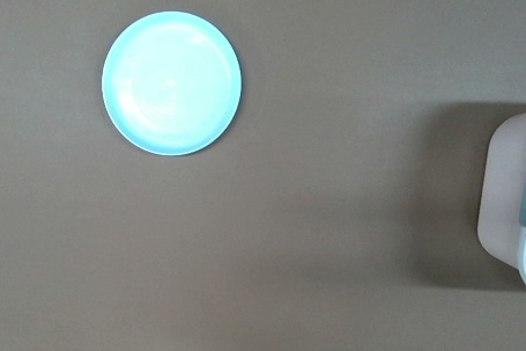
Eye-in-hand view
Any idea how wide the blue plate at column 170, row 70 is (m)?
From the image, the width of the blue plate at column 170, row 70 is estimated at 0.185 m.
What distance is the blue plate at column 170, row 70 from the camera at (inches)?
From the lens, the blue plate at column 170, row 70 is about 23.6 in away.
